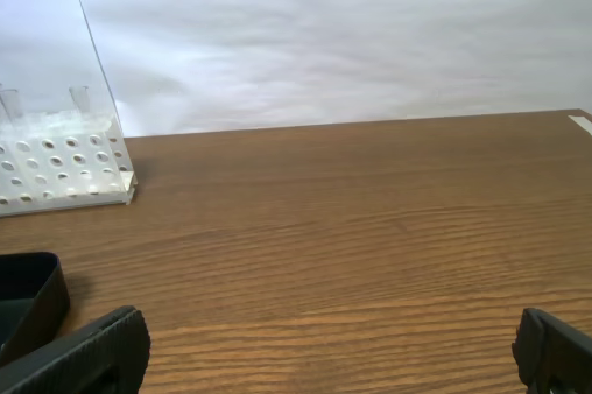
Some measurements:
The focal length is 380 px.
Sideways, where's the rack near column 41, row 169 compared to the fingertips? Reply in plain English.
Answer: I need to move sideways to line up with the rack near column 41, row 169, and the move is 32.0 cm left.
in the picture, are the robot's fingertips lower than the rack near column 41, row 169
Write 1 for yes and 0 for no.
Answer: 1.
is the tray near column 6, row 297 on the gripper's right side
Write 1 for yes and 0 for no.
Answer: 0
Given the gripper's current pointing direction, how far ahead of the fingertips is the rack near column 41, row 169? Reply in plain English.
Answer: Looking down the gripper's axis, the fingertips are behind the rack near column 41, row 169 by 26.4 cm.
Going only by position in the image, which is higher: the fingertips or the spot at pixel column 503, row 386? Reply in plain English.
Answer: In the image, the fingertips appear higher than the spot at pixel column 503, row 386.
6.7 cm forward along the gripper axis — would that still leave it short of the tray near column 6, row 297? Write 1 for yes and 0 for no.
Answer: 1
